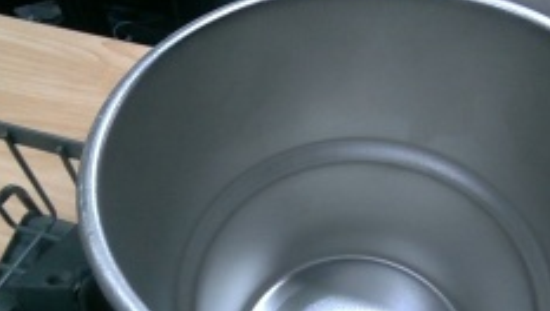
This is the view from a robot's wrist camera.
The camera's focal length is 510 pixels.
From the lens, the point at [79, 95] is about 400 mm away.
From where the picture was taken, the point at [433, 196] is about 99 mm away.
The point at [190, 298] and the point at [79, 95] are 346 mm apart.
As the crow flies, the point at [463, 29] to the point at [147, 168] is 55 mm.
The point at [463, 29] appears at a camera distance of 84 mm.
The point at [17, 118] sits 386 mm from the camera.
